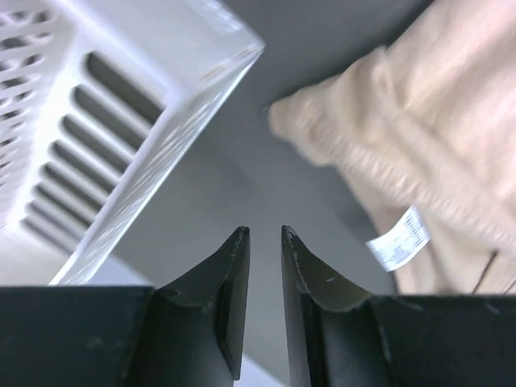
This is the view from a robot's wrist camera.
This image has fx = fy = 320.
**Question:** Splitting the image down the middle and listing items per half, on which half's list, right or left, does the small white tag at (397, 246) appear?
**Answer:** Right.

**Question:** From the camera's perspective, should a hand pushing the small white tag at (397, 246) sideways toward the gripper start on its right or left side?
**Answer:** Right.

